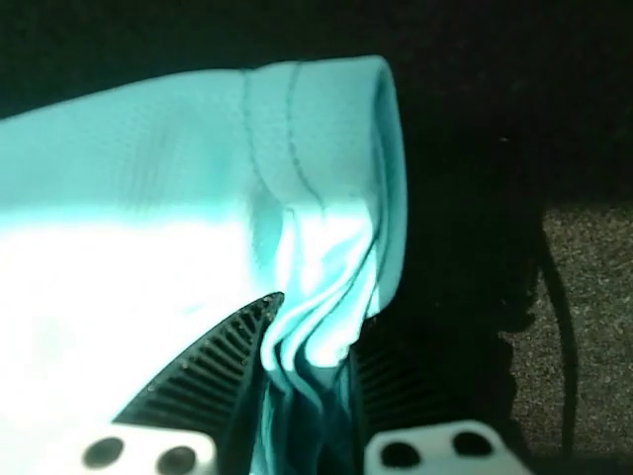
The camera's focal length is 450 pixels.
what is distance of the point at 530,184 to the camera 4.1 in
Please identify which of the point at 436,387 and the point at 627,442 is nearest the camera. The point at 436,387
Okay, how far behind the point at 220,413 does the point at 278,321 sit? 1.0 in
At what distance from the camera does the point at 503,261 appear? 4.5 in
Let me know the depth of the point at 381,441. 3.0 in
